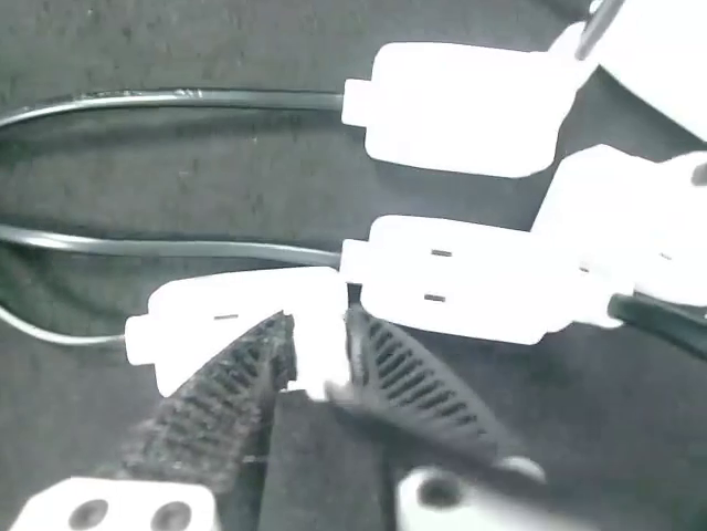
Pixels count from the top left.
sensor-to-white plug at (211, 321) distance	133 mm
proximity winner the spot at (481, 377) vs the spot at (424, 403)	the spot at (424, 403)
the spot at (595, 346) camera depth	151 mm
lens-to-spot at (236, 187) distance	144 mm
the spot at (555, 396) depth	151 mm
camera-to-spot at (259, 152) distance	144 mm
